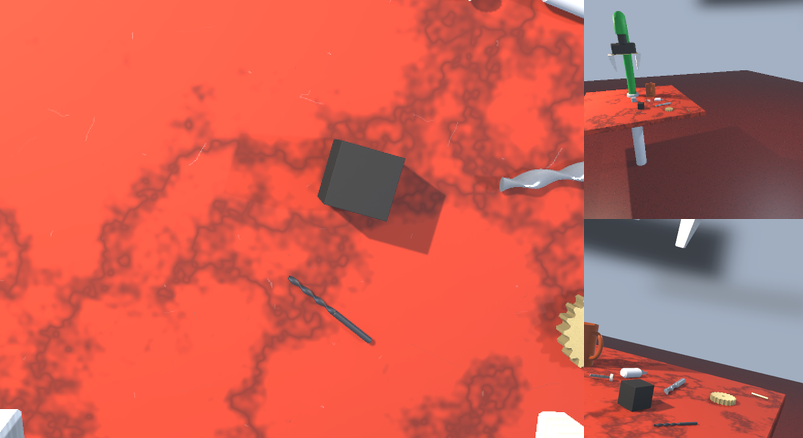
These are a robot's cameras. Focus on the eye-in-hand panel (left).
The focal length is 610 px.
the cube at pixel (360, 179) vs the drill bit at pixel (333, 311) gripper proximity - The cube.
